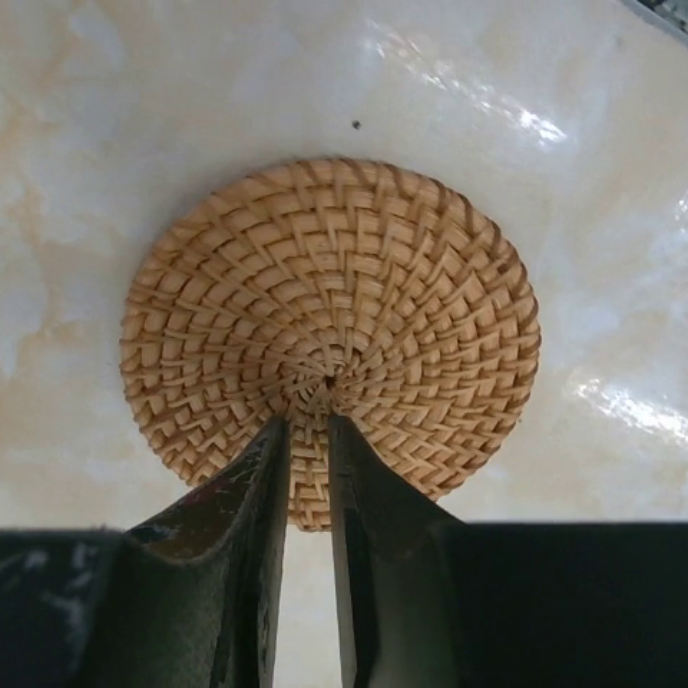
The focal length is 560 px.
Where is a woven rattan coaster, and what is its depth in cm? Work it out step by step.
Position in the image: (347, 287)
Opposite edges: (126, 396), (529, 285)
Size in the image = √((529 - 126)² + (396 - 285)²) = 418 px
Physical size ≈ 10.6 cm
Distance = focal length × physical size / size in the image = 560 × 10.6 / 418 = 14.2 cm
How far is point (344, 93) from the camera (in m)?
0.120
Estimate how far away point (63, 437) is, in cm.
15.4
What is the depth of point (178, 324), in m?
0.137
